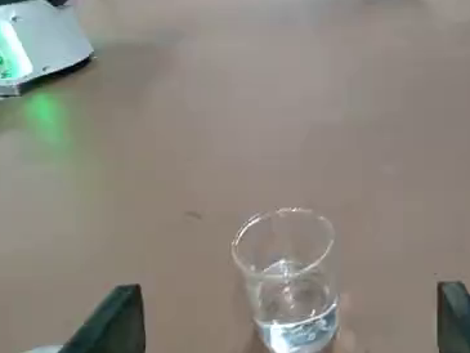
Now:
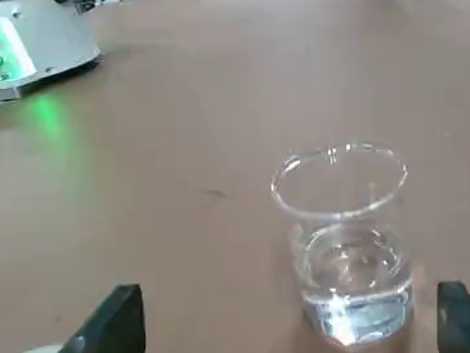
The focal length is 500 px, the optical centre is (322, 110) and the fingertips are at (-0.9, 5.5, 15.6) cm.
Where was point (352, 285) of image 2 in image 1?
[293, 312]
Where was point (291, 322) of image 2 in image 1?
[245, 339]
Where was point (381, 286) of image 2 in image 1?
[314, 314]
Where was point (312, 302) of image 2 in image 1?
[260, 324]
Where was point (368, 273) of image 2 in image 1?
[307, 303]
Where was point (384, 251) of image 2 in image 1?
[320, 287]
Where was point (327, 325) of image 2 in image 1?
[269, 343]
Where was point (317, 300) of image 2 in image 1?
[263, 324]
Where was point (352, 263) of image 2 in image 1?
[295, 294]
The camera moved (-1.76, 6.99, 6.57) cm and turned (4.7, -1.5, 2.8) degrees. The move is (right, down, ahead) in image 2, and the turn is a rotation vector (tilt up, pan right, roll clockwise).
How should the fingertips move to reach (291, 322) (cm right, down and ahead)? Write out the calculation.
Same point in image 1: (245, 339)
Lens distortion: small
Without the rotation = (245, 339) rotated by (-4.7, 1.5, -2.8) degrees = (268, 393)
Disparity in y = 393 - 322 = 71 px
Pixels from centre = 393 - 110 = 283 px
Depth = (focal length · move down - pixels from centre · move ahead) / disparity = (500 · 6.99 - 283 · 6.57) / 71 = (3495 - 1859.31) / 71 = 1635.69 / 71 = 23.0 cm
Right of the camera = (x - centre x) · depth / focal length = (291 - 322) · 23.0 / 500 = -1.4 cm
Down from the camera = (y - centre y) · depth / focal length = (322 - 110) · 23.0 / 500 = 9.8 cm
Offset = (right, down, depth) - fingertips = (-1.4, 9.8, 23.0) - (-0.9, 5.5, 15.6) = (-0.5, 4.3, 7.4) cm
Would closing now pinch that exact spot? no
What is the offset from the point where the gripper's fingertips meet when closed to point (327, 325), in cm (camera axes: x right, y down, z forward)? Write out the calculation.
Same point in image 1: (269, 343)
Lens distortion: small
Without the rotation = (269, 343) rotated by (-4.7, 1.5, -2.8) degrees = (293, 397)
Disparity in y = 397 - 325 = 72 px
Pixels from centre = 397 - 110 = 287 px
Depth = (focal length · move down - pixels from centre · move ahead) / disparity = (500 · 6.99 - 287 · 6.57) / 72 = (3495 - 1885.59) / 72 = 1609.41 / 72 = 22.4 cm
Right of the camera = (x - centre x) · depth / focal length = (327 - 322) · 22.4 / 500 = 0.2 cm
Down from the camera = (y - centre y) · depth / focal length = (325 - 110) · 22.4 / 500 = 9.6 cm
Offset = (right, down, depth) - fingertips = (0.2, 9.6, 22.4) - (-0.9, 5.5, 15.6) = (1.1, 4.1, 6.8) cm
Would closing now pinch that exact spot? no
